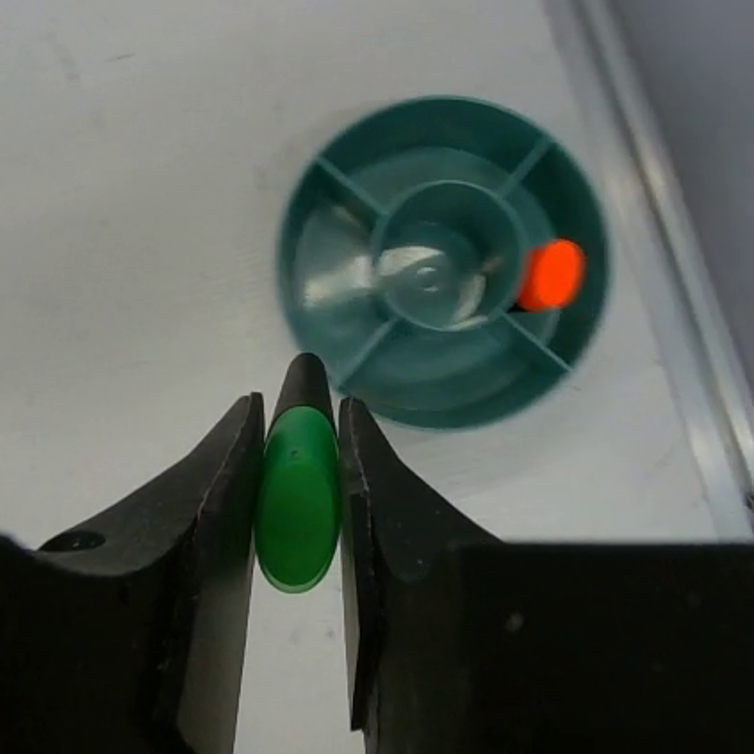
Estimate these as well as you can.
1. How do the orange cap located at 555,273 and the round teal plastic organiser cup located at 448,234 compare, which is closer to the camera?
the orange cap
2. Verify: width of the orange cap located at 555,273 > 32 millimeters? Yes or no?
no
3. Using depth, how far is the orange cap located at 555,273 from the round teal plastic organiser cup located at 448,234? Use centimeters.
10.9 centimeters
